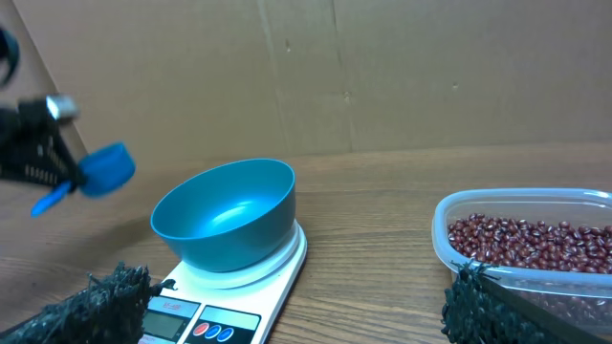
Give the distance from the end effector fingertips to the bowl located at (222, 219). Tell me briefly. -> Looks like 34.5 centimeters.
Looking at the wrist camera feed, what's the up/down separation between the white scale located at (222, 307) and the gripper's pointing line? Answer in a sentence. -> Jog 18.2 centimeters down.
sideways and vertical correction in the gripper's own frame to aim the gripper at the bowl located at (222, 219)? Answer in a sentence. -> Shift 11.2 centimeters left and 16.3 centimeters down.
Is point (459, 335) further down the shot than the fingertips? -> Yes.
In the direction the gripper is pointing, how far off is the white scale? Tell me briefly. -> 15.2 centimeters.
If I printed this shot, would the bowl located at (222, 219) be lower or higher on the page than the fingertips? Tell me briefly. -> The bowl located at (222, 219) is higher in the shot.
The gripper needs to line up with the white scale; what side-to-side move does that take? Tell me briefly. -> Best guess: 8.2 centimeters left.
